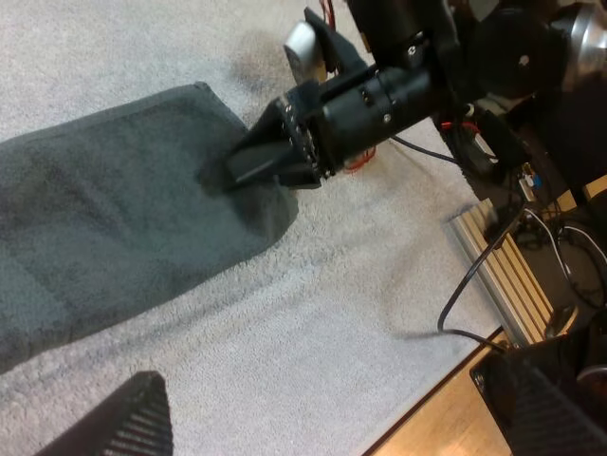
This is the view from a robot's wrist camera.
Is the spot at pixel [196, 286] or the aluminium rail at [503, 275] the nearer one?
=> the spot at pixel [196, 286]
